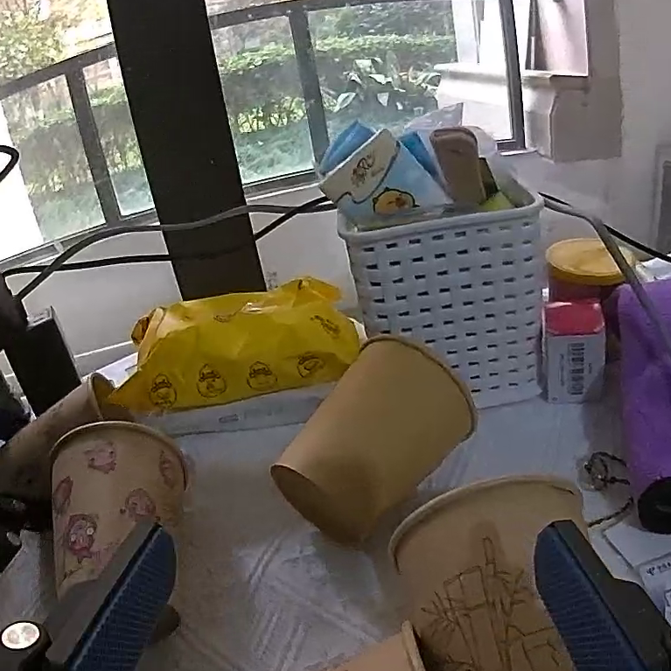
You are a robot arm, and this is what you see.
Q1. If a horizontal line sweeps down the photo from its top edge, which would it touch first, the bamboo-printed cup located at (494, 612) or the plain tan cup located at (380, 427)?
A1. the plain tan cup

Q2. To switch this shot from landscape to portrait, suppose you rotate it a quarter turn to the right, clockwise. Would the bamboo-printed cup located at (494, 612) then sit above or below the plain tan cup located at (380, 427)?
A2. below

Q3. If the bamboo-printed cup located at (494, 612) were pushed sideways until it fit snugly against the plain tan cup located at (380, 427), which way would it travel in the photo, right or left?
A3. left

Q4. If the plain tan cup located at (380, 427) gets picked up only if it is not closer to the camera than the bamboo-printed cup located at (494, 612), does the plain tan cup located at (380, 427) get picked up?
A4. yes

